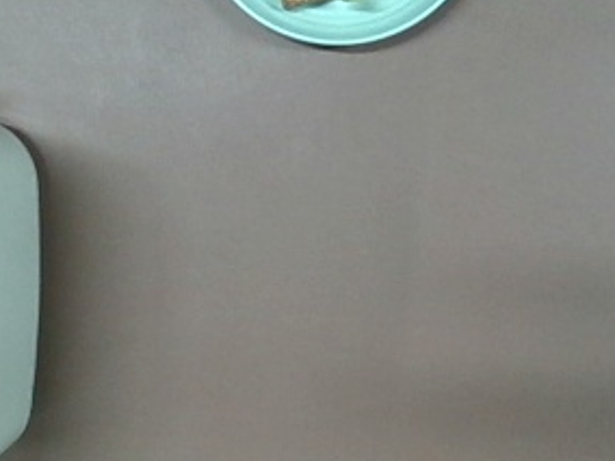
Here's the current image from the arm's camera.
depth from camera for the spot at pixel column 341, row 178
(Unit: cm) 60.6 centimeters
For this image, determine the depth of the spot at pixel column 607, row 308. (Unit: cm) 60.3 centimeters
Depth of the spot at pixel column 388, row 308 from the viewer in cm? 61.3 centimeters
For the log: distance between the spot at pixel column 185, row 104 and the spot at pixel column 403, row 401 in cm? 26.9 centimeters
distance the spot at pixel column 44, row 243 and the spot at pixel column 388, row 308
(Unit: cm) 25.9 centimeters
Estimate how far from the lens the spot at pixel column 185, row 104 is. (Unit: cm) 60.7 centimeters
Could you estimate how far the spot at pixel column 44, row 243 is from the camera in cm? 62.4 centimeters
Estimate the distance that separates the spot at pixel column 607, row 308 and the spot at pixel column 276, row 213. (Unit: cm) 25.0 centimeters
